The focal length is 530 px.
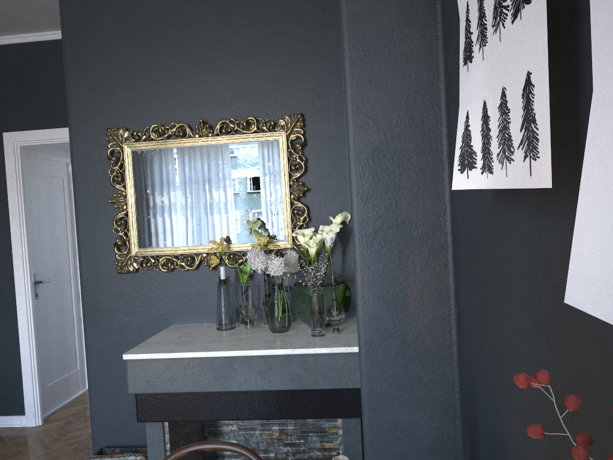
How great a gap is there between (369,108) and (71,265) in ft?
13.3

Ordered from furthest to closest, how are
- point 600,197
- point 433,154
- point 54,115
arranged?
point 54,115
point 433,154
point 600,197

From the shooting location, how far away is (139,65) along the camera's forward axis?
279 centimetres

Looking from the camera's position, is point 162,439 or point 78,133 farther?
point 78,133

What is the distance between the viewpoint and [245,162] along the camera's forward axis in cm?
274

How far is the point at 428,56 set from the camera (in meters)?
1.58

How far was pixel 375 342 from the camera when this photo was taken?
1631 millimetres

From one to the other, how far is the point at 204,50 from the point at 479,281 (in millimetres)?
2067

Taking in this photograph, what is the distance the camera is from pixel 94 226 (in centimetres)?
285

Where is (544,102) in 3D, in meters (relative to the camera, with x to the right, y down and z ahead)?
(0.23, -0.13, 0.50)

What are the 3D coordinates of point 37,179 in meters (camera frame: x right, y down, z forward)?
(-2.24, -0.49, 4.42)

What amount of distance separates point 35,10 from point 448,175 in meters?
3.30

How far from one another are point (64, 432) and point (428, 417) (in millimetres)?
3332

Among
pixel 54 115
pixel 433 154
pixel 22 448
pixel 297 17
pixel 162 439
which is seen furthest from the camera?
pixel 54 115

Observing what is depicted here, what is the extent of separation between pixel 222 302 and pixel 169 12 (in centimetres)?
153

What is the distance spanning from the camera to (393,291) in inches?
63.7

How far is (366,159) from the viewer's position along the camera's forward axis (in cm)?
161

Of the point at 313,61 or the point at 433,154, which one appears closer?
the point at 433,154

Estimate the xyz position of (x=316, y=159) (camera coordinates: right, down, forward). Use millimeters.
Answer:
(51, -407, 2721)

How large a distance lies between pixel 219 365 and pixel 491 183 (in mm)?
1705

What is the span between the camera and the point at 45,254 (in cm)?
447

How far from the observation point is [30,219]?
4277 millimetres

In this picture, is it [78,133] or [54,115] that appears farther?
[54,115]
